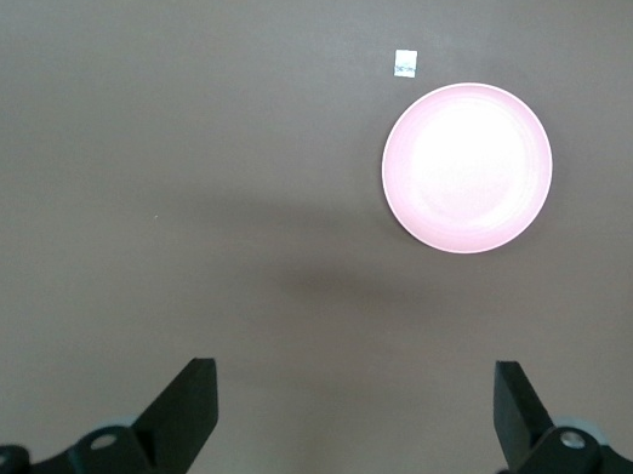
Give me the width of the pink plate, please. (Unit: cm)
Roughly 19.8 centimeters.
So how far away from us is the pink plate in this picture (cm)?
Roughly 56.0 centimeters.
